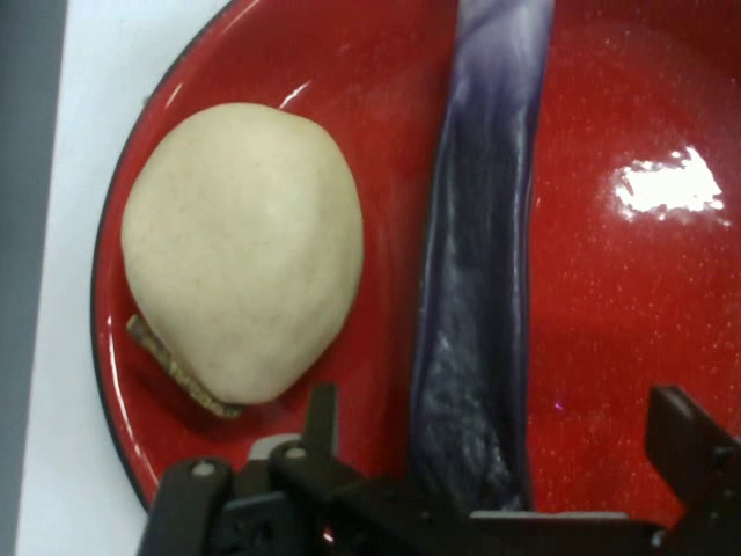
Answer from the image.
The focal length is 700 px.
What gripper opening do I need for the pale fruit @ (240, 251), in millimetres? Probably around 82 mm.
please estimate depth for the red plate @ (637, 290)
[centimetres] The camera is 23 cm from the red plate @ (637, 290).
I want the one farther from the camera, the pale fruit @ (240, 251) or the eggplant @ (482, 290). It would be the eggplant.
